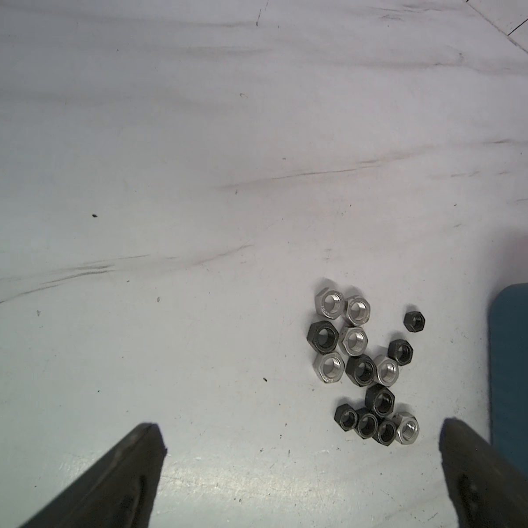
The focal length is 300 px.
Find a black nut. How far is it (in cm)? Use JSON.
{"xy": [323, 336], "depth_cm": 26.1}
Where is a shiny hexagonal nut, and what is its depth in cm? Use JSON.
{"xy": [405, 420], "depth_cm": 27.8}
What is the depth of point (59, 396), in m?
0.19
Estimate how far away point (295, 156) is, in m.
0.26
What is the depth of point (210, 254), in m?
0.23
